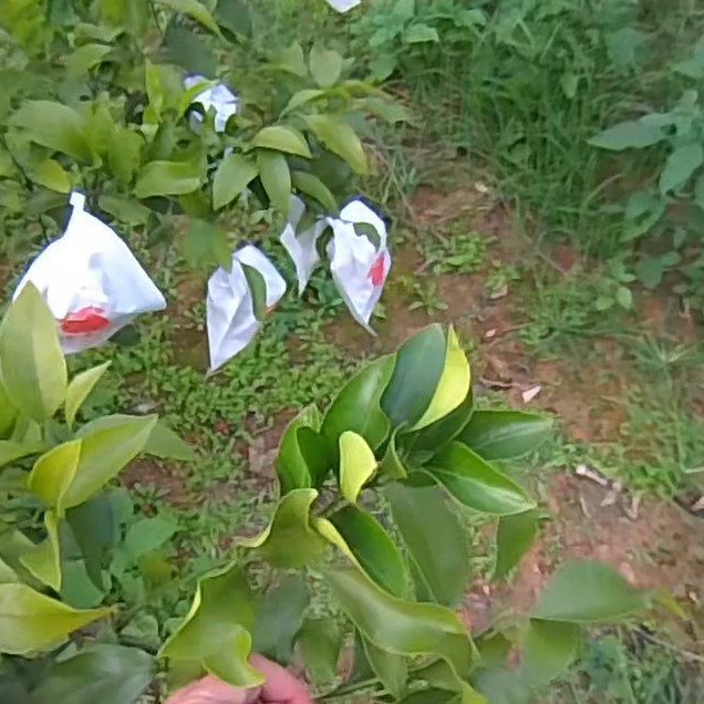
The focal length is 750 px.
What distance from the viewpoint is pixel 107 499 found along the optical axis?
126.9cm

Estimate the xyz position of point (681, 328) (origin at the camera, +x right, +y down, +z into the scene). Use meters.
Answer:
(0.688, -0.048, 1.606)

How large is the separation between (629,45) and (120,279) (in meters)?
1.28

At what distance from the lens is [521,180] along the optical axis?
1.77m

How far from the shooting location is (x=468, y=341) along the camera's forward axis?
1.66 m

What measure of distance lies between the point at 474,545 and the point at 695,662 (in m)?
0.40

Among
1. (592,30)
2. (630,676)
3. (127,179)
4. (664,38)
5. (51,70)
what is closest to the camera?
(127,179)

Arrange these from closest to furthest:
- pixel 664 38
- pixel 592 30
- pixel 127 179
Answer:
1. pixel 127 179
2. pixel 592 30
3. pixel 664 38

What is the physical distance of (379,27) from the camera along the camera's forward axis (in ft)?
6.00

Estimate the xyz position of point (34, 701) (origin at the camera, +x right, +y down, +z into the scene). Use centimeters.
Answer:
(-17.2, 19.0, 38.9)

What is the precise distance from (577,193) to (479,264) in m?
0.25

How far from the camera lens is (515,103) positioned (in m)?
1.71

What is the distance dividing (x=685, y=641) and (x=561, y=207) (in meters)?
0.92

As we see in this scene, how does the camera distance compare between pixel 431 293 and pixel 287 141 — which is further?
pixel 431 293

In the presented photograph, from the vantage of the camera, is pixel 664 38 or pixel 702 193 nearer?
pixel 702 193

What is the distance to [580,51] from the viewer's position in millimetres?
1569

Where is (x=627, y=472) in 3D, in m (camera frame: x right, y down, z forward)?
(0.520, 0.229, 1.438)

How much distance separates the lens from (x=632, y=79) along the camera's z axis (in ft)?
5.31

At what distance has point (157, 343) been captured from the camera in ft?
5.07

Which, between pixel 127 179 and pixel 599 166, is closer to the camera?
pixel 127 179

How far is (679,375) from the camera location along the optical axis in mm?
1533

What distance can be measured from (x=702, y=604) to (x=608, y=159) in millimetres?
886

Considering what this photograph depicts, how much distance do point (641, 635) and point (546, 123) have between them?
104.4 cm
